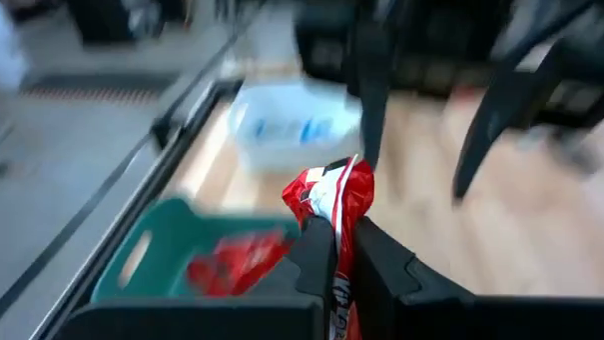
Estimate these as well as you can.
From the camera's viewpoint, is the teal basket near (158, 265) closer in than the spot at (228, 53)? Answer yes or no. yes
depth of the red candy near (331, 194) 3.8 inches
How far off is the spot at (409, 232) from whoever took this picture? 14.5 inches
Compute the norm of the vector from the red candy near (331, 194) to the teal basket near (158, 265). 11.3 inches
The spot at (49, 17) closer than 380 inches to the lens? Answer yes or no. yes
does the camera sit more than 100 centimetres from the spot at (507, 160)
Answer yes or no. no
